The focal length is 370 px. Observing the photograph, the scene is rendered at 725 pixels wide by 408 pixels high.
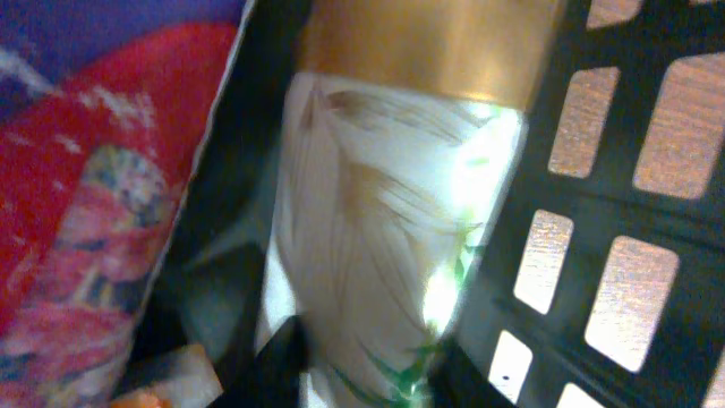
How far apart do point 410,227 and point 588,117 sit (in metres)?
0.048

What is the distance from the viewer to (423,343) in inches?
3.08

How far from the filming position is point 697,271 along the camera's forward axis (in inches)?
2.57

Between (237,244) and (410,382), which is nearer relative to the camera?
(410,382)

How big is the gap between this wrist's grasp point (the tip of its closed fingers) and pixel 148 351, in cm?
6.3

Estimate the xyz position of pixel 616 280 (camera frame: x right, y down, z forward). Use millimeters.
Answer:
(53, 16, 77)

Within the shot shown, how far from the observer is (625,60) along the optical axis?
3.02 inches

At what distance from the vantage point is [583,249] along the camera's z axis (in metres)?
0.083

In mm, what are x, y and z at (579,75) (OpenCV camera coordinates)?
(50, -30, 85)

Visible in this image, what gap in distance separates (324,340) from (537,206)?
2.45 inches

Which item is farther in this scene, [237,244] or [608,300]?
[237,244]

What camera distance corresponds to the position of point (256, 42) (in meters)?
0.094

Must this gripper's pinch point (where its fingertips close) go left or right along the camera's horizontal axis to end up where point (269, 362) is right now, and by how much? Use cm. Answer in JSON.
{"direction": "left", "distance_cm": 1.8}

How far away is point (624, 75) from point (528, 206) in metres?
0.036

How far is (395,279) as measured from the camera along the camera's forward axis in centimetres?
7.8

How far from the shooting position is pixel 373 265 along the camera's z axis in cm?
7.9

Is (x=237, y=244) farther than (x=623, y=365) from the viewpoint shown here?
Yes

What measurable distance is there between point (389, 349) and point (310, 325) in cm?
2.0

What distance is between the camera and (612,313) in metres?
0.077

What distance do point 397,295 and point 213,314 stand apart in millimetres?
61

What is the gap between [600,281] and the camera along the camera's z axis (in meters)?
0.079

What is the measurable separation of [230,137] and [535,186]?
81 millimetres

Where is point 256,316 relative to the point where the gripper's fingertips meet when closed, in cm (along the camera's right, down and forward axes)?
(-3.1, -0.1, 1.3)

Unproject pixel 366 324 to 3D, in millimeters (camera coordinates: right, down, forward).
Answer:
(0, 26, 80)
